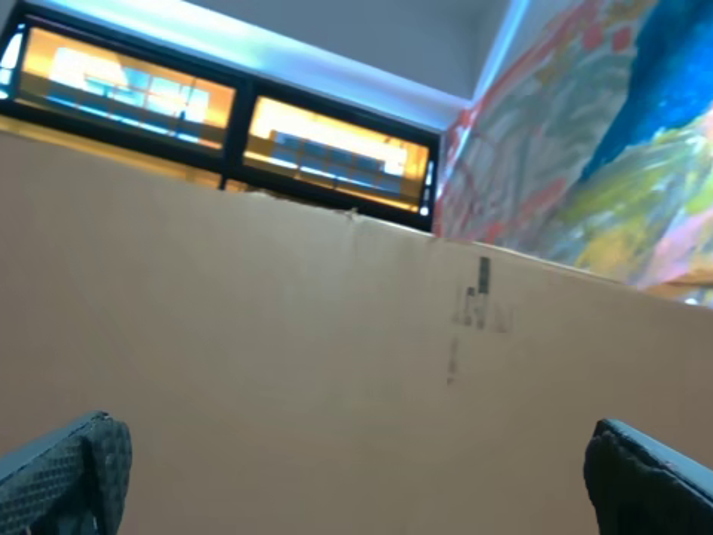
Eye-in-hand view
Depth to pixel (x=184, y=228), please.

72 cm

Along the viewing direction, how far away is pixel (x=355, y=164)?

312 cm

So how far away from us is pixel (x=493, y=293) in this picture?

83 cm

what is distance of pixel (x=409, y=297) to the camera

79 cm

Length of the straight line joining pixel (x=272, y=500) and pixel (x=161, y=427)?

18 cm

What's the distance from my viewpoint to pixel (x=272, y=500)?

65 cm

